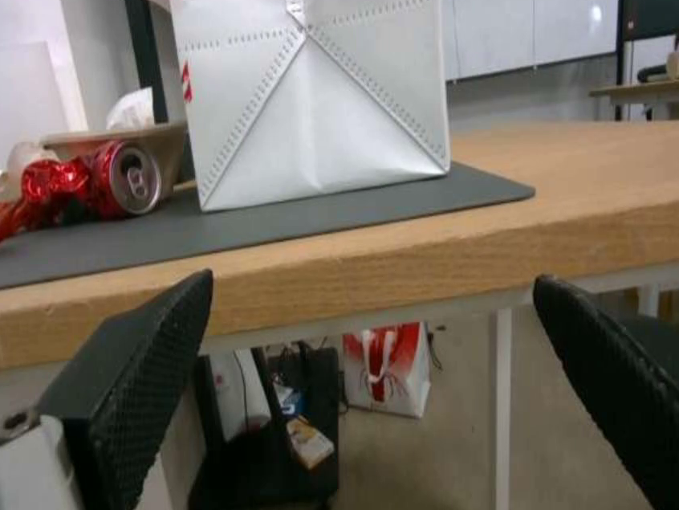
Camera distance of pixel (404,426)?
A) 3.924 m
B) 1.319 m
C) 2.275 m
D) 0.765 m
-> B) 1.319 m
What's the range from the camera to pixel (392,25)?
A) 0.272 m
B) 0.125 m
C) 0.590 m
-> A) 0.272 m
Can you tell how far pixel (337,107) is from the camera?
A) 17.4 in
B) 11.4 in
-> B) 11.4 in
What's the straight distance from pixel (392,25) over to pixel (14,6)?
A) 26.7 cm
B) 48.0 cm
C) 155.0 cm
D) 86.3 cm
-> D) 86.3 cm
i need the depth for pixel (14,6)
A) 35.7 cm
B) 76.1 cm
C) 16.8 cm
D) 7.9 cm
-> B) 76.1 cm
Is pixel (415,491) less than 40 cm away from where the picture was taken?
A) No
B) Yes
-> A) No
